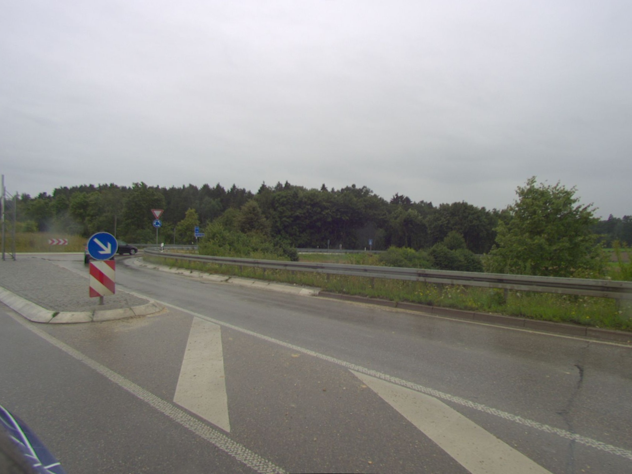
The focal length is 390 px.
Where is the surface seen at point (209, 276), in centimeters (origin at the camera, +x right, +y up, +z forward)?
(-479, -175, 1805)

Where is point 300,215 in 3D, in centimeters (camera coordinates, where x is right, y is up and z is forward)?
(-306, 417, 7871)

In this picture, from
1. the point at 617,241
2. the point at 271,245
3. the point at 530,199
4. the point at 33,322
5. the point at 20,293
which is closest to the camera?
the point at 33,322

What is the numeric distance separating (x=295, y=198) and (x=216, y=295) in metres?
68.4

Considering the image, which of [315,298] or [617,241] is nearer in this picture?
[617,241]

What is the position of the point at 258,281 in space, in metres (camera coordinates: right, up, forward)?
(-2.27, -1.71, 15.74)

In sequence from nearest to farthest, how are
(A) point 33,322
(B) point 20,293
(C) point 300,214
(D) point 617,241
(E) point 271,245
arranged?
(A) point 33,322 → (D) point 617,241 → (B) point 20,293 → (E) point 271,245 → (C) point 300,214

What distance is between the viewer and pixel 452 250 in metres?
69.9

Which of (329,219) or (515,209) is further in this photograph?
(329,219)

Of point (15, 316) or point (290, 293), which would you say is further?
point (290, 293)

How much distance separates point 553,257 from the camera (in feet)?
38.4

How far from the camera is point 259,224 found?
4505cm

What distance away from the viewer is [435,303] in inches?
349

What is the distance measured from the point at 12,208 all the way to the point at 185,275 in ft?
48.5

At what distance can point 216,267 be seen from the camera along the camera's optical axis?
19.2m

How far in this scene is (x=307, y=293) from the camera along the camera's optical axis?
40.5 feet

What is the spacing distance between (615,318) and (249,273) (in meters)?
13.0

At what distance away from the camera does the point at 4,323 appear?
7976 mm

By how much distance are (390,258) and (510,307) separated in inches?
2052

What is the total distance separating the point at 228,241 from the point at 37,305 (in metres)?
23.9

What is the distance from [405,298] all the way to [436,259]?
189 ft

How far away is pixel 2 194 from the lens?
24.4m

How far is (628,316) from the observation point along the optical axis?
21.1ft
